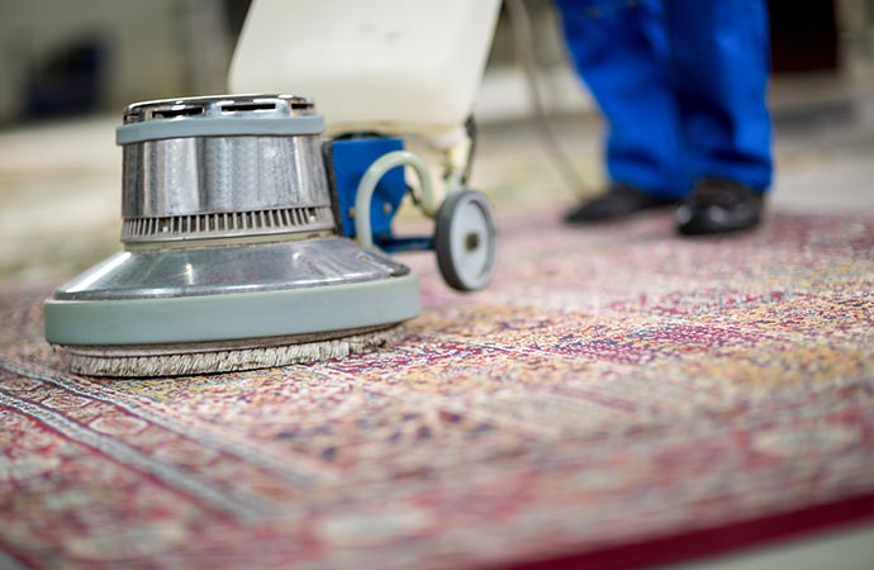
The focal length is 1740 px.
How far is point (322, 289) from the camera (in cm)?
204.5
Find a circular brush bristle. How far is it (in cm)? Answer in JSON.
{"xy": [229, 357], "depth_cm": 203.8}
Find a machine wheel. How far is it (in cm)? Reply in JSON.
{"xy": [465, 241], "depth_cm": 229.8}
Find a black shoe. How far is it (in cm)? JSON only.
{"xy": [614, 205], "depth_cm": 342.3}
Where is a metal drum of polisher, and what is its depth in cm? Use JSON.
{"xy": [227, 250], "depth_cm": 206.0}
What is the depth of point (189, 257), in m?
2.053
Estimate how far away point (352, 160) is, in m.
2.236
